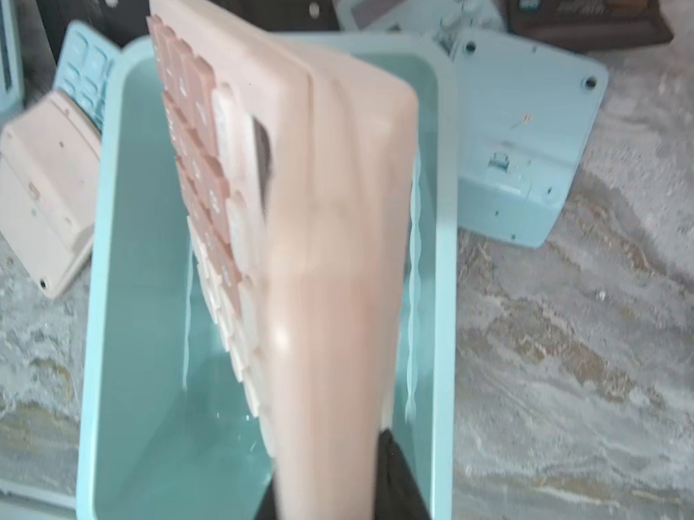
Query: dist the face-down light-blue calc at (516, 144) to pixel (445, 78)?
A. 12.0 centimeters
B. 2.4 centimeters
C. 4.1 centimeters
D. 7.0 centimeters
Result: A. 12.0 centimeters
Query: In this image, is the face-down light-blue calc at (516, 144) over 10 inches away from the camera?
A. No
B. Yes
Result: B. Yes
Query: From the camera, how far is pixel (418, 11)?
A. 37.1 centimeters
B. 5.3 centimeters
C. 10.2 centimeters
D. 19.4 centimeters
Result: A. 37.1 centimeters
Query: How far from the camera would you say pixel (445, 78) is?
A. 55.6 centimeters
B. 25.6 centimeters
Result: B. 25.6 centimeters
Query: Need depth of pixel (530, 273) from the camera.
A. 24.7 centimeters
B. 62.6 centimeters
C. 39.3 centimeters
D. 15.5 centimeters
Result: C. 39.3 centimeters
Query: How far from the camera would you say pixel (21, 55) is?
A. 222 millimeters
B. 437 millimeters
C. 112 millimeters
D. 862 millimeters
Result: B. 437 millimeters
